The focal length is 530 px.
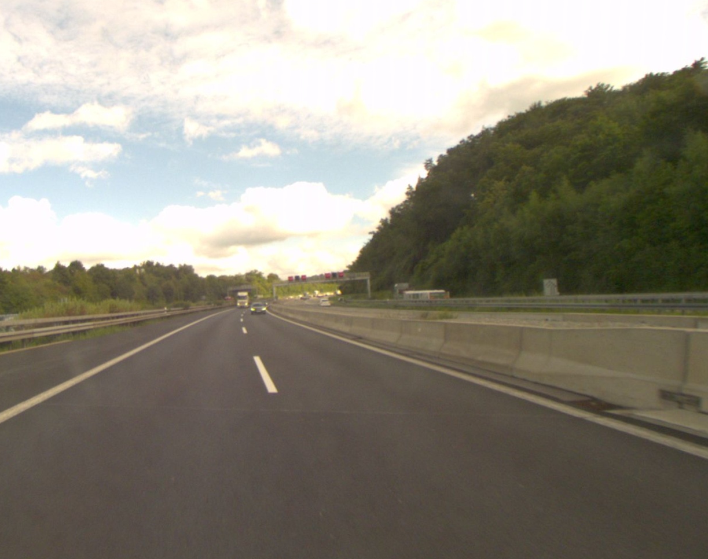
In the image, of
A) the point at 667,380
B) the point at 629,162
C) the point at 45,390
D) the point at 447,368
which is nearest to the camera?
the point at 667,380

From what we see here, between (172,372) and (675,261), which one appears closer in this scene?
(172,372)

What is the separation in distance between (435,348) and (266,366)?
4.42 metres

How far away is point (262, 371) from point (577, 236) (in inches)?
2454

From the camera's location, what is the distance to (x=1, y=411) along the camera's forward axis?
705 centimetres

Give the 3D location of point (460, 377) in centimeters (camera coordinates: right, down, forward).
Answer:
(188, 198, 1137)

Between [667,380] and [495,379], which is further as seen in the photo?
[495,379]

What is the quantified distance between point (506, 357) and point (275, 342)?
1108 centimetres

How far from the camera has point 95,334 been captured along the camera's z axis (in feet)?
81.8

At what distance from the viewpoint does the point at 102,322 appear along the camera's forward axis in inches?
1061

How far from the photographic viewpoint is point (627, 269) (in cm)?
6051

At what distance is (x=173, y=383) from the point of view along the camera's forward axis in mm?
10079

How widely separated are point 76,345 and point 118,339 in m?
2.89

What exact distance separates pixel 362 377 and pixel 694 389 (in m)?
5.40

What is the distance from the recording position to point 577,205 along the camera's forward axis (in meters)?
70.2

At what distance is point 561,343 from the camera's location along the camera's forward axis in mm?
9646

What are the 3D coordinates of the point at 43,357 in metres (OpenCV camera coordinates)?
(-9.99, 2.50, 14.88)

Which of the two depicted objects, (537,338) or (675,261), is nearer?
(537,338)

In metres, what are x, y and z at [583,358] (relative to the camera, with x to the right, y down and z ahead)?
(3.17, 1.22, 9.10)

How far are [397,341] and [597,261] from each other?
54.0 m

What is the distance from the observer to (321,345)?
62.2 ft

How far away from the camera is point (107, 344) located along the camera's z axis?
2002cm

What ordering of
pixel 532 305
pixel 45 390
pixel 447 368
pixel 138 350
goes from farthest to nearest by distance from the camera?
pixel 532 305, pixel 138 350, pixel 447 368, pixel 45 390
